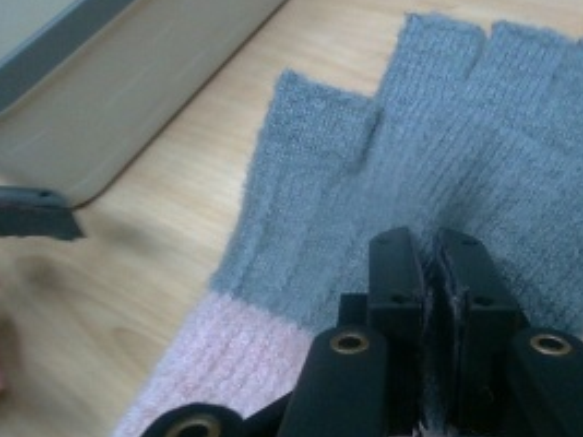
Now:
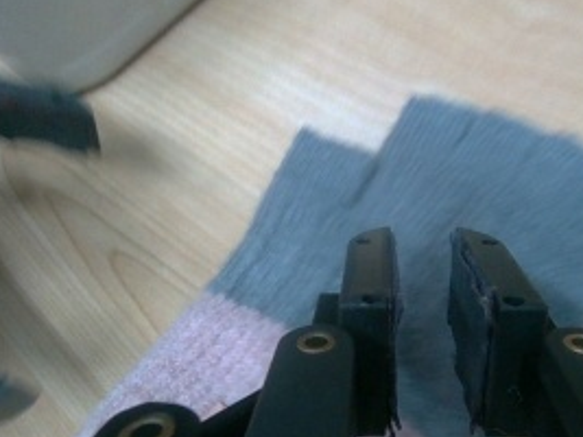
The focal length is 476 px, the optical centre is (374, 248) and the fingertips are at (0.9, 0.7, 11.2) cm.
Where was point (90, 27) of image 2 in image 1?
[85, 158]
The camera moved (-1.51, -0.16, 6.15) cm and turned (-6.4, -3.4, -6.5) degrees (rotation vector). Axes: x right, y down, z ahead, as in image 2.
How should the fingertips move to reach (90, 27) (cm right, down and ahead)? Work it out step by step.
Match in image 1: (85, 158)
Lens distortion: small
Without the rotation = (85, 158) rotated by (6.4, 3.4, 6.5) degrees = (129, 75)
Shift in y = 75 - 27 = 48 px
Pixels from centre = 75 - 248 = -173 px
Depth = (focal length × move down - pixels from centre × move ahead) / shift = (476 × (-0.16) - (-173) × 6.15) / 48 = (-76.16 - (-1063.95)) / 48 = 987.79 / 48 = 20.6 cm
Right of the camera ≈ -12.5 cm
Down from the camera ≈ -9.6 cm
Offset = (right, down, depth) - fingertips = (-12.5, -9.6, 20.6) - (0.9, 0.7, 11.2) = (-13.4, -10.3, 9.4) cm
Would the fingertips close on that exact spot? no
